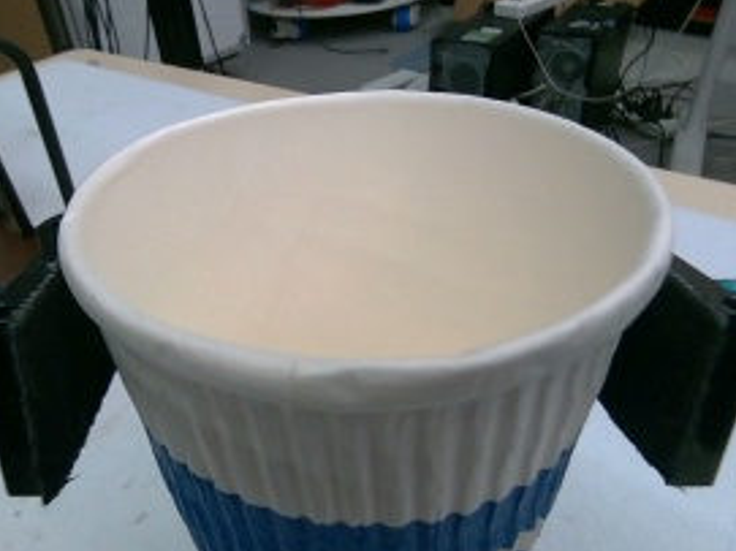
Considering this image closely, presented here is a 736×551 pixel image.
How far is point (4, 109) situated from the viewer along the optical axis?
19.47 inches

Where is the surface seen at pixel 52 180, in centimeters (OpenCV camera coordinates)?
(-21.6, -6.6, 38.0)

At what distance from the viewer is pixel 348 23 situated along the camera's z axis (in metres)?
2.938

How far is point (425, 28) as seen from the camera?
9.191ft

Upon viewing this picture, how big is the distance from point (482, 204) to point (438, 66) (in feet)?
5.098

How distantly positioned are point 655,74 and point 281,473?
228.4 cm

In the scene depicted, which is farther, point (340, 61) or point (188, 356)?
point (340, 61)

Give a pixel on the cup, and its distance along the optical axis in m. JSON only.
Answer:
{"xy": [368, 218], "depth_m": 0.104}

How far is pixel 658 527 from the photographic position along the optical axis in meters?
0.186

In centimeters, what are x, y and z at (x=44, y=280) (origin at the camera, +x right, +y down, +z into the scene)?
(-4.2, 0.1, 7.3)

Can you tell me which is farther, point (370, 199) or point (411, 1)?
point (411, 1)

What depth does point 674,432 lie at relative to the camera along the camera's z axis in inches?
3.30

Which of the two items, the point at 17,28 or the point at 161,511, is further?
the point at 17,28

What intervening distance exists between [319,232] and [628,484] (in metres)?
0.150

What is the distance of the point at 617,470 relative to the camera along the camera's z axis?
0.660 ft

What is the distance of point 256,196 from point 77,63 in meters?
0.611

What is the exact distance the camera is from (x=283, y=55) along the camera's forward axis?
2.619 meters

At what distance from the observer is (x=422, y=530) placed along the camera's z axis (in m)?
0.067
